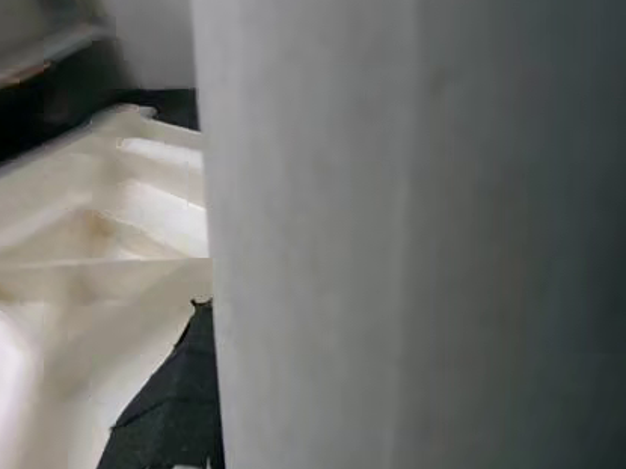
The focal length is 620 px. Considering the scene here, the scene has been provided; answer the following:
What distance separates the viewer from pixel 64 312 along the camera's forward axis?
0.378 metres

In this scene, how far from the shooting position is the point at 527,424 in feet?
0.187

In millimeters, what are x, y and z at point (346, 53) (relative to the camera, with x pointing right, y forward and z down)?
(3, 49, -14)

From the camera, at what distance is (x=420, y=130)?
0.049 metres

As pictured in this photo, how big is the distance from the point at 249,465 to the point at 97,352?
30.2 centimetres

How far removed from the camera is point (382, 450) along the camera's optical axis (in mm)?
59

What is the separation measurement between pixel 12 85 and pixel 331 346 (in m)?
0.754

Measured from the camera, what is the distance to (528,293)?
0.053 meters

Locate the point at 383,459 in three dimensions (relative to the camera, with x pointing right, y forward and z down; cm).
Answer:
(0.7, 5.9, 2.1)

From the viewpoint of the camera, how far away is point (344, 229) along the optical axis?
5.4 cm

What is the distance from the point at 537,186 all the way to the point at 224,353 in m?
0.035

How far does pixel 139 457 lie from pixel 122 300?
320mm

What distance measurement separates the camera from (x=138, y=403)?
0.078 metres

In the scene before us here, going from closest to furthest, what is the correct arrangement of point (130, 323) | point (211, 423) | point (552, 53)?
point (552, 53) < point (211, 423) < point (130, 323)

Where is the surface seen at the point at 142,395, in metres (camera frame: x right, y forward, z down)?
(-0.021, 0.079, 0.020)

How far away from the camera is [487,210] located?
0.166ft

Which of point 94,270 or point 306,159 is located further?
point 94,270

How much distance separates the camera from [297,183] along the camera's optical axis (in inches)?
2.14

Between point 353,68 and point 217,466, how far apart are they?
41 millimetres

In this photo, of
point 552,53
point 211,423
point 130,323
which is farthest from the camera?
point 130,323

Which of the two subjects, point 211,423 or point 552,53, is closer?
point 552,53

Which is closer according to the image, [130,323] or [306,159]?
[306,159]
